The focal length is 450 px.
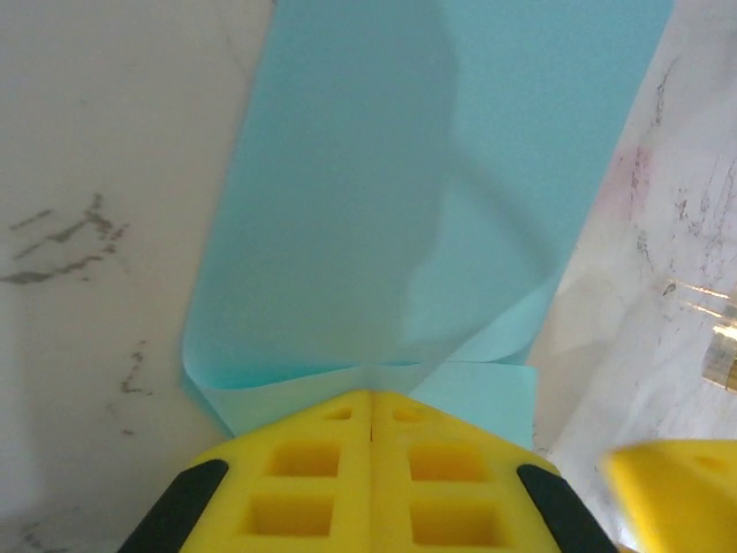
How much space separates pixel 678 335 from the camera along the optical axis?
0.238m

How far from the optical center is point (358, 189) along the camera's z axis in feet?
0.239

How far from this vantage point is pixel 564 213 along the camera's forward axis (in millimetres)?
117

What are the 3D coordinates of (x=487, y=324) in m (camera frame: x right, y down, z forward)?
(0.030, 0.012, 0.112)

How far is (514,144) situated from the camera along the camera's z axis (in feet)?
0.308

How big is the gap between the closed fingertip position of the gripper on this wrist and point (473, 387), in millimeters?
34

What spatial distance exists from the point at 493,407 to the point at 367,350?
0.057 m

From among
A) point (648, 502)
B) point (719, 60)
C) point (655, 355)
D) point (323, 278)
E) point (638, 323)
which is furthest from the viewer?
point (655, 355)

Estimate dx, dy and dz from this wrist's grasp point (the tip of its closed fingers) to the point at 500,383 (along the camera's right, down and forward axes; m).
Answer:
(0.036, 0.000, 0.030)

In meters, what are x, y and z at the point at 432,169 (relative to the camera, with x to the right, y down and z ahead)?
(0.012, -0.019, 0.081)

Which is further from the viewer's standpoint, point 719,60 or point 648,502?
point 719,60

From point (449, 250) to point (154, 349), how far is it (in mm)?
58

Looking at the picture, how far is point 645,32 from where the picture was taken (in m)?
0.112

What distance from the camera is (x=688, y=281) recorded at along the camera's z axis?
21.5 cm

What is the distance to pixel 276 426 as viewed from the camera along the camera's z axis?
0.241ft

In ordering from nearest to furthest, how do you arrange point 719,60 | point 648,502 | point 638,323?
point 648,502 < point 719,60 < point 638,323

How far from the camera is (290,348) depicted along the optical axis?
0.247 ft

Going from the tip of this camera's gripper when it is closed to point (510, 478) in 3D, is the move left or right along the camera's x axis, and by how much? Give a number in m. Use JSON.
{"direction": "right", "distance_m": 0.018}

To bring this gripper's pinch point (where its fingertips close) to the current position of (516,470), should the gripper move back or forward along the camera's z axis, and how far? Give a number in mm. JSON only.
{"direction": "back", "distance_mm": 34}

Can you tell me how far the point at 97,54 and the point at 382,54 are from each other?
0.038m

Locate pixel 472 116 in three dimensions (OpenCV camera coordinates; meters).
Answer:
(0.020, -0.029, 0.083)

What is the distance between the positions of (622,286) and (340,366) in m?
0.124

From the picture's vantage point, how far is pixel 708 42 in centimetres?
13.8

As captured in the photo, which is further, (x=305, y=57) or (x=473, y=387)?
(x=473, y=387)

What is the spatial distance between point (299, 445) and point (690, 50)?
153 mm
